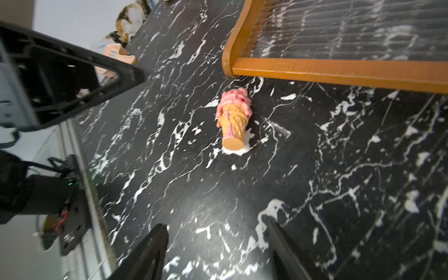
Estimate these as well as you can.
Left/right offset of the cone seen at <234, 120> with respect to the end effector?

Right by 15 millimetres.

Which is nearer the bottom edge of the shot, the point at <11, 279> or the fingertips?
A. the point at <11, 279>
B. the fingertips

A

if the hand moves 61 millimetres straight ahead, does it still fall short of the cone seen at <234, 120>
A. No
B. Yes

B

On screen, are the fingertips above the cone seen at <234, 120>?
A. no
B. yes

A

